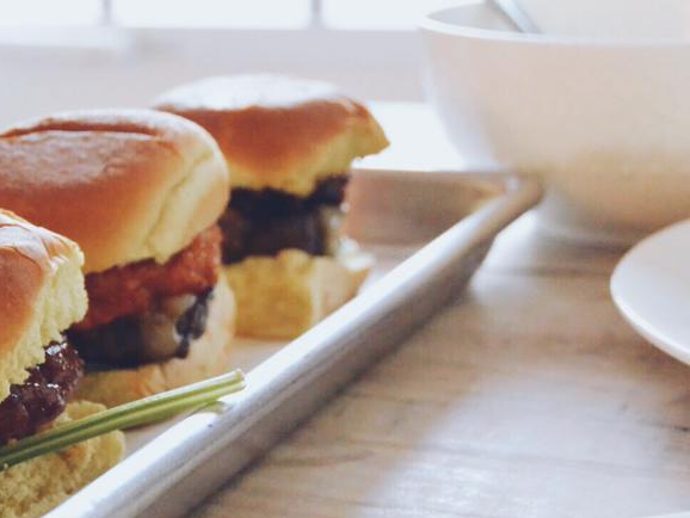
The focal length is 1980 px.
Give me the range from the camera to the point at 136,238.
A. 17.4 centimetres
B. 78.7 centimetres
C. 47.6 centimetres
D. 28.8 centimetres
C
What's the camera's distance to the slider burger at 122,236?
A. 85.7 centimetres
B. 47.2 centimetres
B
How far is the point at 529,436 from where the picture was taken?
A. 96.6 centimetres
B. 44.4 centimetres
B
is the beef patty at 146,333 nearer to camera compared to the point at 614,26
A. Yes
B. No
A
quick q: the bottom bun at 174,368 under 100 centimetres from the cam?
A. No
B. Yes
B
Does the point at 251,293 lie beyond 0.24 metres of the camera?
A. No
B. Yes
B
